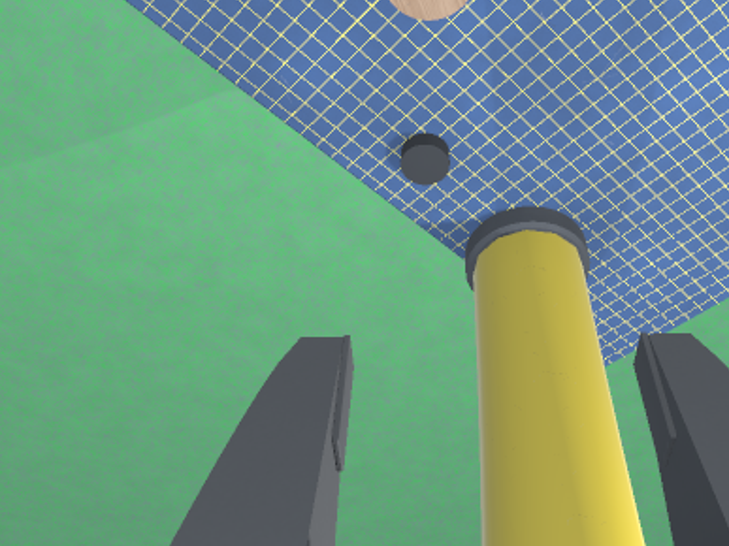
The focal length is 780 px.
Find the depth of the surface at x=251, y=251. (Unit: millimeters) 1555 mm
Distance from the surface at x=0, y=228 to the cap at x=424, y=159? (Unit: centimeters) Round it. 129 cm
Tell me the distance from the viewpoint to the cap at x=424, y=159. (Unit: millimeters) 498 mm
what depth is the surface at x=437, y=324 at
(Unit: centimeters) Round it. 167 cm
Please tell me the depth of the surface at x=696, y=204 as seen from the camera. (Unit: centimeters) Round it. 52 cm
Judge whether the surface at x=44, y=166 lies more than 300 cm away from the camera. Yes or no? no
